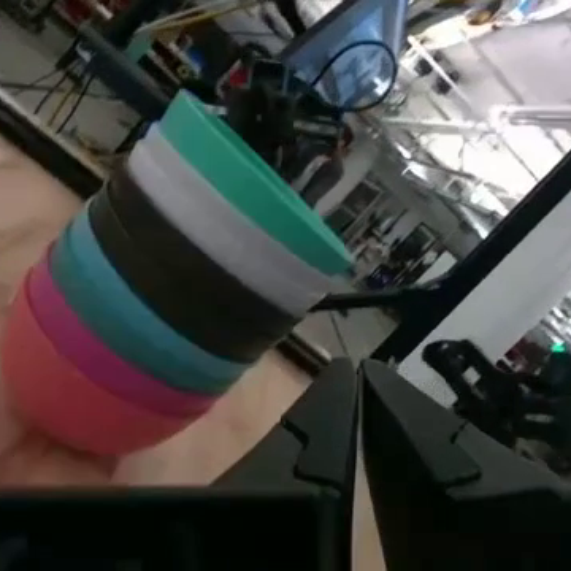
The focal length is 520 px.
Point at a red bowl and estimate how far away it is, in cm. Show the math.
Pixel: (43, 397)
Edge pixels: (3, 335), (146, 446)
Apparent size = √((146 - 3)² + (446 - 335)²) = 181 px
Real size ≈ 10.3 cm
Distance = focal length × real size / apparent size = 520 × 10.3 / 181 = 29.6 cm
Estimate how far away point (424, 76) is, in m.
5.070
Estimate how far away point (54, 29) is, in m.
3.719
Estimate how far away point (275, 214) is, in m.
0.258
